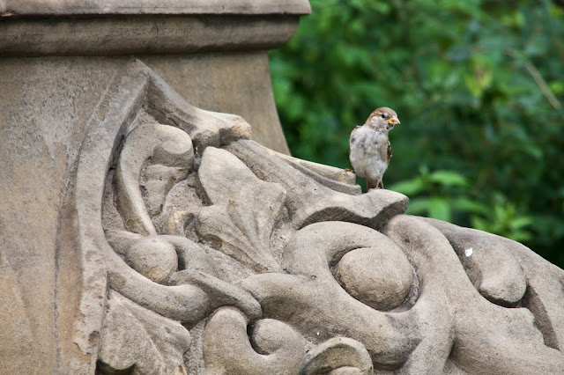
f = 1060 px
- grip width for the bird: 0.06 m
